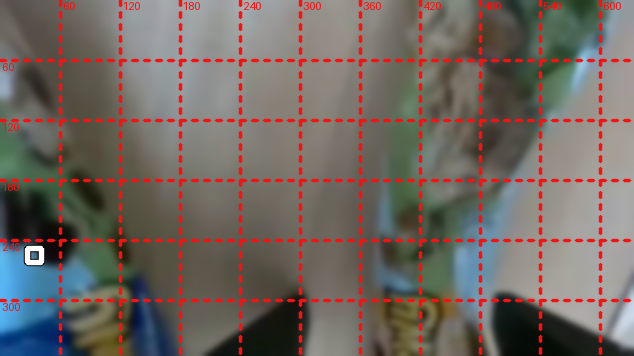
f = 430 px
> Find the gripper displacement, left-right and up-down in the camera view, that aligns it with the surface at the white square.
6.1 centimetres to the left / 2.9 centimetres up
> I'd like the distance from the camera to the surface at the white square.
Roughly 6.8 centimetres
